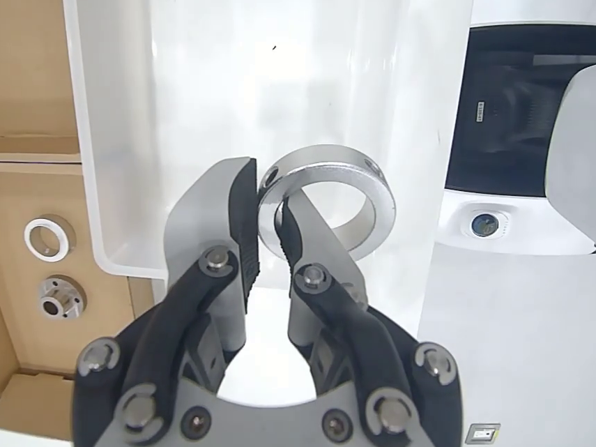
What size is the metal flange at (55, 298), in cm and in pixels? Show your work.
True span ≈ 4.8 cm
Opposite edges: (38, 298), (85, 298)
Span in pixels = 85 − 38 = 47 px
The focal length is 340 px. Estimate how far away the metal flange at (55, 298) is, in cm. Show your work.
Depth = focal length × true span ÷ span in pixels = 340 × 4.8 ÷ 47 = 34.7 cm
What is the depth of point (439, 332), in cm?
112.1
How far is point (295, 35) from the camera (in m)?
0.270
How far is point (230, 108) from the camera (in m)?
0.293
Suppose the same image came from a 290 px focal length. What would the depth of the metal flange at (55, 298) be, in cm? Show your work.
Depth = focal length × true span ÷ span in pixels = 290 × 4.8 ÷ 47 = 29.6 cm
